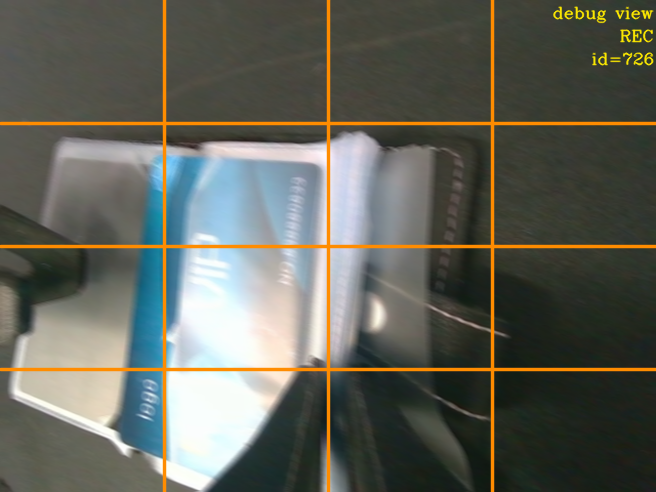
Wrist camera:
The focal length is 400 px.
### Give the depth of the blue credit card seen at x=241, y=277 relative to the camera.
Around 4.0in

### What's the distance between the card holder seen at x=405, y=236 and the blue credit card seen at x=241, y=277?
Around 1.7in

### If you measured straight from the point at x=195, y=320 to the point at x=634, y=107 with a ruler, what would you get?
Around 4.5in

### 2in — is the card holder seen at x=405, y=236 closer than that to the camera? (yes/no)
No

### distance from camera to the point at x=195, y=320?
Around 4.2in

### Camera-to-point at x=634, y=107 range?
Around 3.3in

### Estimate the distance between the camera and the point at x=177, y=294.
Around 4.3in

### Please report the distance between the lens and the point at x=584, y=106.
Around 3.5in

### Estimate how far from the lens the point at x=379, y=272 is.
Around 3.4in

